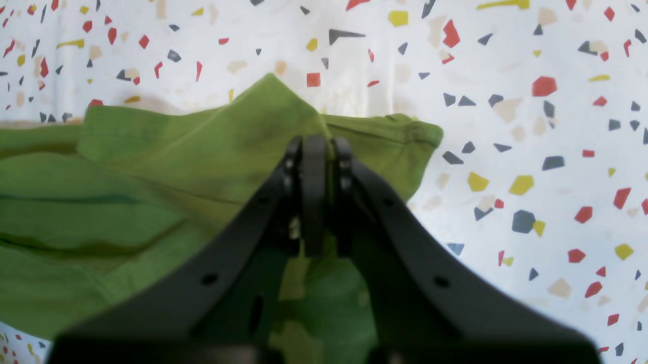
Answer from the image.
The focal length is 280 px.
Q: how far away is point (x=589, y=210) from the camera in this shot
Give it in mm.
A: I'd estimate 163 millimeters.
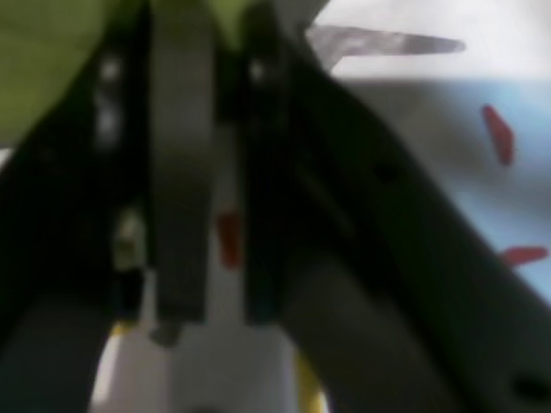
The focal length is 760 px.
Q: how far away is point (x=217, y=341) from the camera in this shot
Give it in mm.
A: I'd estimate 123 millimeters.
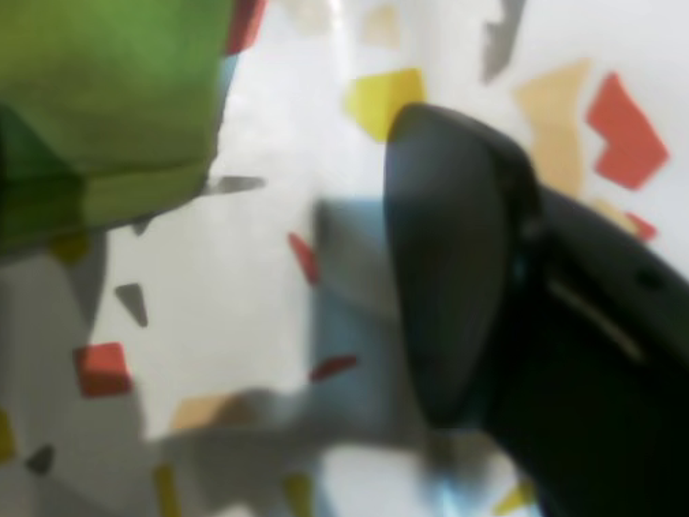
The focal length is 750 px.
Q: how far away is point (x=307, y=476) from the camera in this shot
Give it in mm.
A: I'd estimate 124 millimeters.
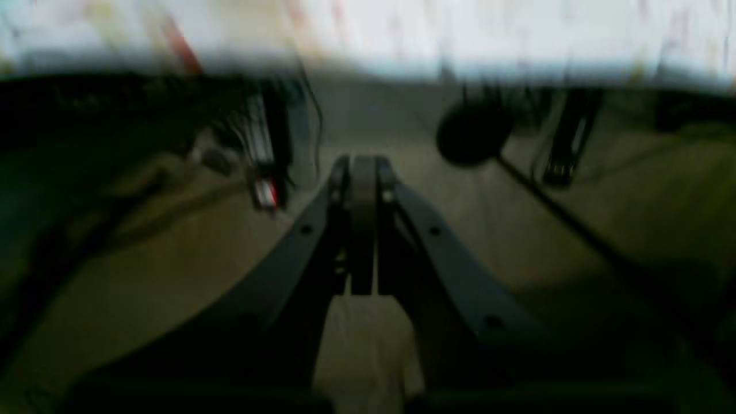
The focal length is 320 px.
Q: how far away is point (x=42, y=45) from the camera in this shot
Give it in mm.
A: I'd estimate 142 millimeters.
